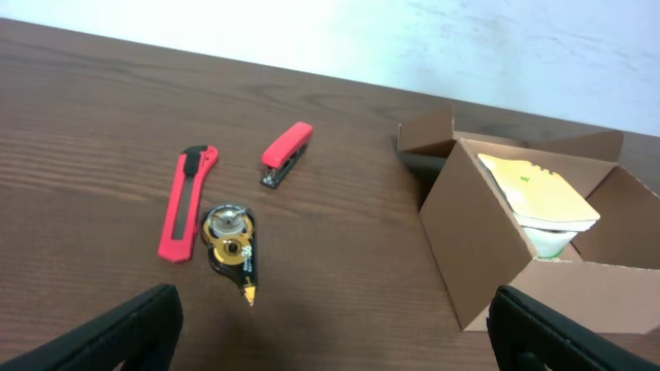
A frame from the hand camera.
Which side of the gripper, right or left, faces toward the red cutter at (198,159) in the camera image?

Left

If the left and right halves of the photo were swapped, would the red cutter end up in the left half?

No

